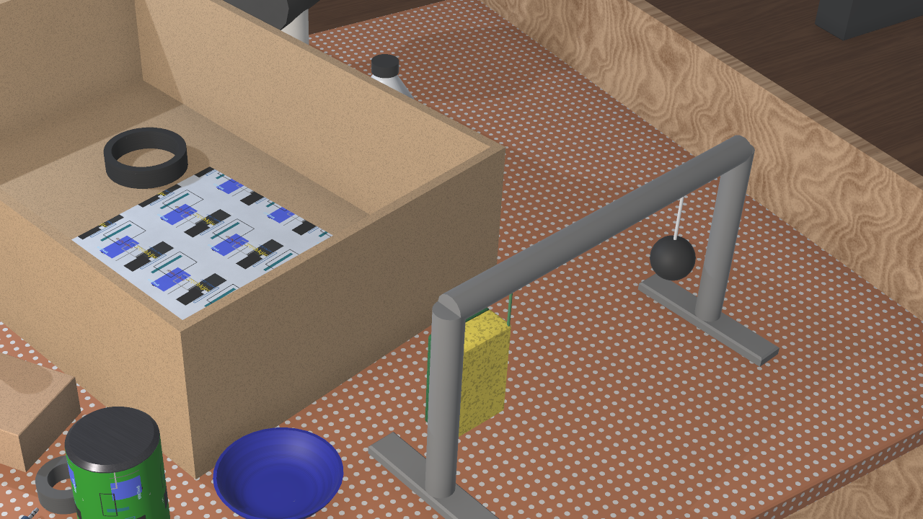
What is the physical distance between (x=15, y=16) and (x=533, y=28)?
0.69 m

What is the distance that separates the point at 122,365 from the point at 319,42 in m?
0.76

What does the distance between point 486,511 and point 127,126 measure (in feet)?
2.44

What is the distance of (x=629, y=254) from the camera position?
4.898 feet

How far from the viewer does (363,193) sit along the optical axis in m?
1.52

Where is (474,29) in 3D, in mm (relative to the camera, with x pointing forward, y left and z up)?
(1895, -18, 320)

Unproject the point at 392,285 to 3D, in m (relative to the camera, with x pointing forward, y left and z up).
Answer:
(1.296, 0.065, -0.024)

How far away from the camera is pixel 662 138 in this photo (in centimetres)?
168.7

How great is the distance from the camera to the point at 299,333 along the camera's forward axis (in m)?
1.22

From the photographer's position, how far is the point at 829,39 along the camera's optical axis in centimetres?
322.7

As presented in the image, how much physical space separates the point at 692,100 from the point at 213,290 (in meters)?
0.62

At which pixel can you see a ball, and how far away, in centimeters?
(672, 258), 126.3 centimeters

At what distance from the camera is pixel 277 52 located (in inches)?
59.57

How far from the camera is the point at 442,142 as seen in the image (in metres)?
1.39

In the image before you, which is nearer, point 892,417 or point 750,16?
point 892,417

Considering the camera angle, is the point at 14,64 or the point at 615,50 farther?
the point at 615,50

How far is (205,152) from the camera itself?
5.285 ft
